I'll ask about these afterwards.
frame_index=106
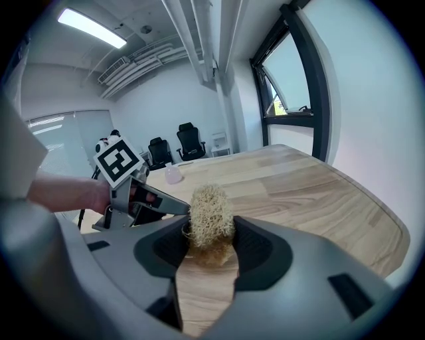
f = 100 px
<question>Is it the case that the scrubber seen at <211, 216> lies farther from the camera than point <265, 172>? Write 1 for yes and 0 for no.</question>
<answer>0</answer>
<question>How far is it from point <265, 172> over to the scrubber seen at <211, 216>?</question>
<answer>Roughly 0.338m.</answer>
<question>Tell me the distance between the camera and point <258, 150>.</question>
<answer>Roughly 0.580m.</answer>
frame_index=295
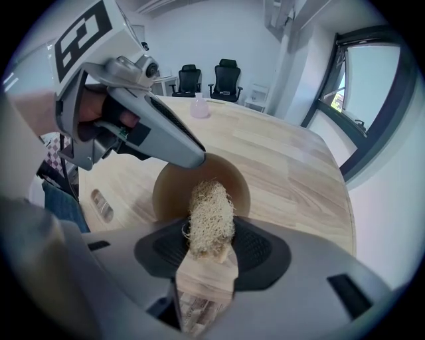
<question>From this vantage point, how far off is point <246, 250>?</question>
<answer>Roughly 0.072m.</answer>
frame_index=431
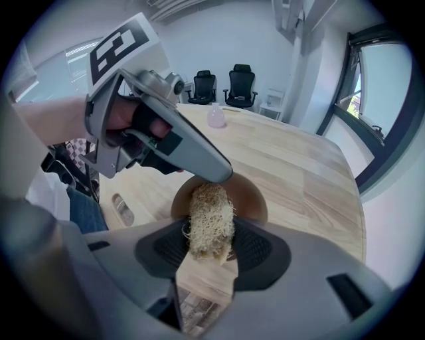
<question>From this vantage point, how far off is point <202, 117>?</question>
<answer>Roughly 0.485m.</answer>
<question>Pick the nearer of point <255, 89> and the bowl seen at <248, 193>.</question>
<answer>The bowl seen at <248, 193>.</answer>
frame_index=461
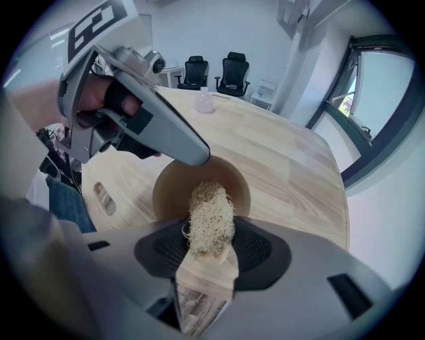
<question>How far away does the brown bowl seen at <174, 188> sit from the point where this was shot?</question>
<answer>Roughly 0.126m.</answer>
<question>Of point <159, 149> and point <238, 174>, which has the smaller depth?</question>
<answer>Point <159, 149>.</answer>
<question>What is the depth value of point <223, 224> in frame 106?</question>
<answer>Roughly 0.079m.</answer>
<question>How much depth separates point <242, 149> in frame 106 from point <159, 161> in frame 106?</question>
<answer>Roughly 0.587m.</answer>
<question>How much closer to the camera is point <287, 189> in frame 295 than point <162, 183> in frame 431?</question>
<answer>0.034m.</answer>
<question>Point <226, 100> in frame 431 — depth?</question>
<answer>Roughly 1.785m.</answer>
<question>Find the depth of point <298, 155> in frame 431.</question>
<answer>Roughly 0.285m.</answer>
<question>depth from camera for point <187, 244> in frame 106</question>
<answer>Roughly 0.080m.</answer>
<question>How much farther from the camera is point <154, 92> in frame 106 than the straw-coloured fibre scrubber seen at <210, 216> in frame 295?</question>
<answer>1.925m.</answer>
